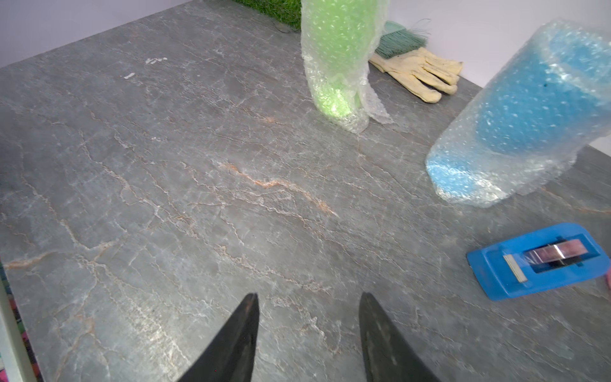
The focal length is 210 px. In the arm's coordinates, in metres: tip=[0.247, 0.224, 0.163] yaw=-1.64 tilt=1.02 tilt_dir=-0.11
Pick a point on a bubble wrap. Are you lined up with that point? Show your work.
Bubble wrap: at (510, 144)
Spot straight below the gripper: (300, 320)
Error right in the picture ≈ 0.204 m
Error up in the picture ≈ 0.138 m
Picture right, in the arm's axes = (cos(yaw), sin(yaw)) = (cos(-1.64), sin(-1.64)) = (-0.069, -0.998)
Picture up, in the arm's axes = (-sin(yaw), cos(yaw)) = (0.998, -0.069)
Move = error right × picture right + error up × picture up = 0.204 × (-0.069, -0.998) + 0.138 × (0.998, -0.069) = (0.124, -0.213) m
Target = tip + move = (0.247, 0.224) + (0.124, -0.213) = (0.371, 0.011) m
Distance to move = √(0.124² + (-0.213)²) = 0.246 m
Lined up (within 0.02 m)? 0.246 ≥ 0.02, so no
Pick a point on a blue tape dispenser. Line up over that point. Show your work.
Blue tape dispenser: at (552, 258)
Spot straight below the gripper: (300, 320)
Error right in the picture ≈ 0.258 m
Error up in the picture ≈ 0.051 m
Picture right, in the arm's axes = (cos(yaw), sin(yaw)) = (cos(-1.64), sin(-1.64)) = (-0.069, -0.998)
Picture up, in the arm's axes = (-sin(yaw), cos(yaw)) = (0.998, -0.069)
Move = error right × picture right + error up × picture up = 0.258 × (-0.069, -0.998) + 0.051 × (0.998, -0.069) = (0.033, -0.261) m
Target = tip + move = (0.247, 0.224) + (0.033, -0.261) = (0.280, -0.037) m
Distance to move = √(0.033² + (-0.261)²) = 0.263 m
Lined up before moving (within 0.02 m)? 0.263 ≥ 0.02, so no
